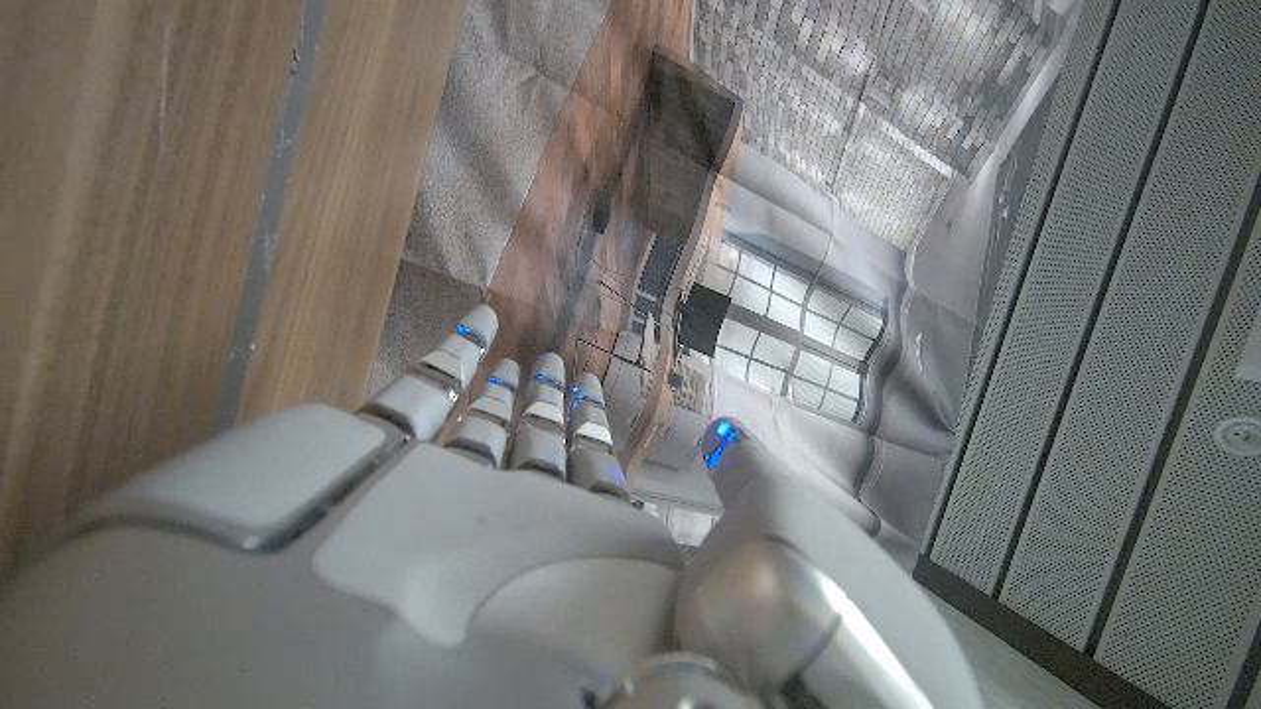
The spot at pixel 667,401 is 30.9 cm above the work surface.
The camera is 9.9 cm above the work surface.
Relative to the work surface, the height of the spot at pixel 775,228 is 40.1 cm.
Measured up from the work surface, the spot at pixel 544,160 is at 10.6 cm.
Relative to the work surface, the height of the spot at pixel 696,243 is 30.3 cm.
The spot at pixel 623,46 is 15.5 cm above the work surface.
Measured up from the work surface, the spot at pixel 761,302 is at 41.3 cm.
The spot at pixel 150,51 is 0.0 cm above the work surface.
